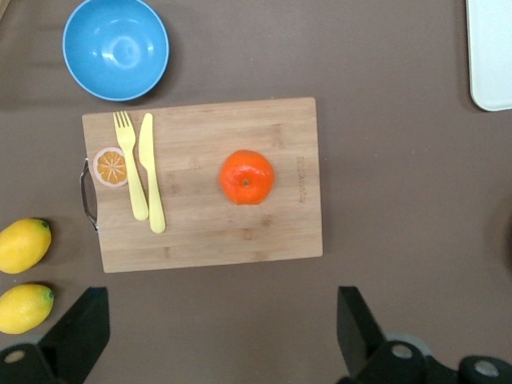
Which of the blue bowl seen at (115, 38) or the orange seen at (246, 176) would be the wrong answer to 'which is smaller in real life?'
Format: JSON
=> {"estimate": "the blue bowl"}
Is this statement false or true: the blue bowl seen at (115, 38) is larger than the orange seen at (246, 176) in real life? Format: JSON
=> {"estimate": "true"}
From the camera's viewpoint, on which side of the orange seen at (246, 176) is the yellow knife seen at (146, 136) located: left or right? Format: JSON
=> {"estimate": "left"}
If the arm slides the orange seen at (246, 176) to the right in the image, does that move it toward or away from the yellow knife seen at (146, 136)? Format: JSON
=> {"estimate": "away from"}
